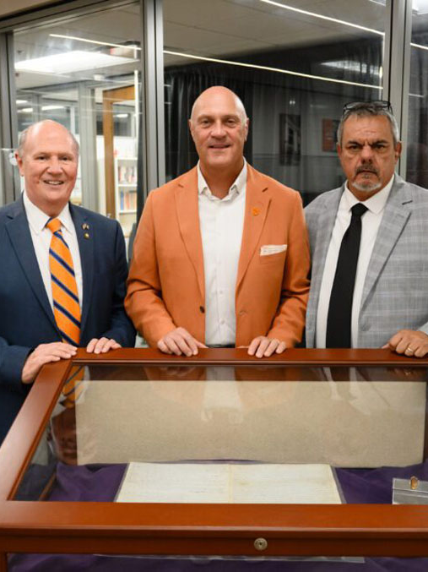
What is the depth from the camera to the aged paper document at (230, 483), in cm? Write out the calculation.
Edges: (120, 483), (337, 483)
Physical size across the view ≈ 33.2 cm
Apparent size = 337 - 120 = 217 px
Focal length ≈ 660 px
Distance from the camera = focal length · physical size / apparent size = 660 · 33.2 / 217 = 101.0 cm
